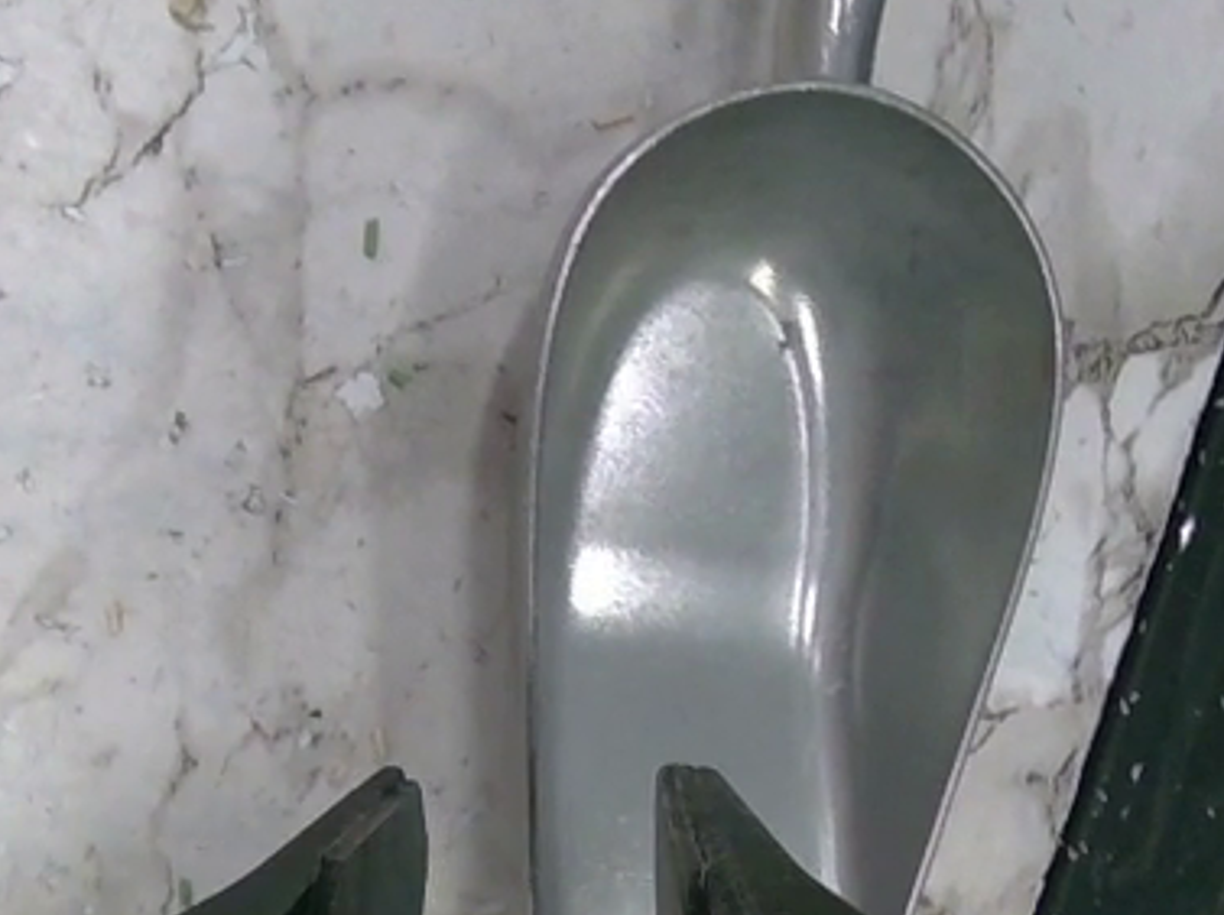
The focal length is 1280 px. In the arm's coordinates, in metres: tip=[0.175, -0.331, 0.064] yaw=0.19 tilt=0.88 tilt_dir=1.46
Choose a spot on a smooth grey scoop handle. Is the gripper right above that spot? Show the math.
Smooth grey scoop handle: pixel (836, 21)
Going straight down, the gripper lands at: (439, 743)
Gap right in the image ≈ 0.049 m
Gap up in the image ≈ 0.103 m
Image right, in the arm's axes = (cos(yaw), sin(yaw)) = (cos(0.19), sin(0.19)) = (0.982, 0.189)
Image up, in the arm's axes = (-sin(yaw), cos(yaw)) = (-0.189, 0.982)
Move = gap right · image right + gap up · image up = 0.049 · (0.982, 0.189) + 0.103 · (-0.189, 0.982) = (0.029, 0.110) m
Target = tip + move = (0.175, -0.331) + (0.029, 0.110) = (0.204, -0.221) m
Distance to move = √(0.029² + 0.110²) = 0.114 m
Lined up (within 0.02 m)? 0.114 ≥ 0.02, so no
